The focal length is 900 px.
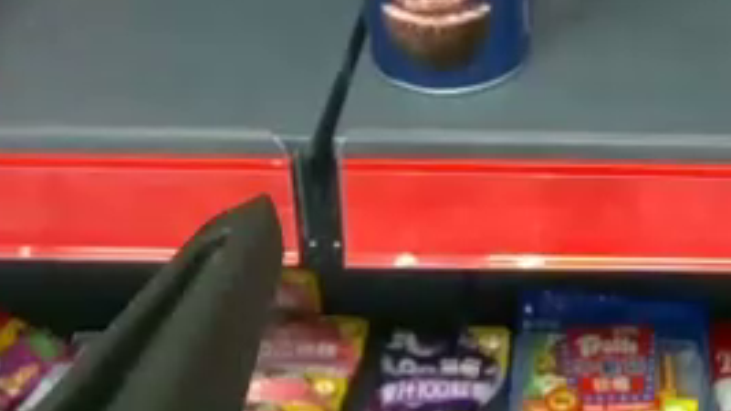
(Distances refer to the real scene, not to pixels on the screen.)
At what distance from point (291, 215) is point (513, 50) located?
10.5 cm

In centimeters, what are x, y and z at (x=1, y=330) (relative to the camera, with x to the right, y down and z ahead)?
(-30.1, 10.8, 84.1)

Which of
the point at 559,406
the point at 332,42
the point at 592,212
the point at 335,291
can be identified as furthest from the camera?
the point at 335,291

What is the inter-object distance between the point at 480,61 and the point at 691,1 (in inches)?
4.63

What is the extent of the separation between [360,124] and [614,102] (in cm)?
9.5

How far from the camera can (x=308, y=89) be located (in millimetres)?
368

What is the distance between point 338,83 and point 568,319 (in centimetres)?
41.6

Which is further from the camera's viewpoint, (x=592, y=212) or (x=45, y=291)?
(x=45, y=291)

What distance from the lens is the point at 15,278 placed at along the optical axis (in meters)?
0.886

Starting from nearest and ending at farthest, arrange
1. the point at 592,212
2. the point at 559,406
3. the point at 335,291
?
the point at 592,212 → the point at 559,406 → the point at 335,291

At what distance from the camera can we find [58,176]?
0.362m

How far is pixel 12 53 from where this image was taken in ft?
1.387

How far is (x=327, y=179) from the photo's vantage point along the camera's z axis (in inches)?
13.69

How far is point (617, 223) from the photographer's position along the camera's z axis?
0.312 m

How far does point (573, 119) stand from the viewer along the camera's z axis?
326 mm

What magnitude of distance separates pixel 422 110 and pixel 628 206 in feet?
0.280

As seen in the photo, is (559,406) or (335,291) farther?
(335,291)

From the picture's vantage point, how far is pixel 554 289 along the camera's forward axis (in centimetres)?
74.8

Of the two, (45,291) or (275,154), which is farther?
(45,291)

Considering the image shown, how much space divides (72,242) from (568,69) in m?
0.200

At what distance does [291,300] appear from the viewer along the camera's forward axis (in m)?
0.812

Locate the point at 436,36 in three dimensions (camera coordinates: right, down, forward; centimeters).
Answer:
(2.7, -6.2, 33.9)

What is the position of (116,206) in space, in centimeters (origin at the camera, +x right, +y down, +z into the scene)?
(-8.9, 0.1, 36.0)
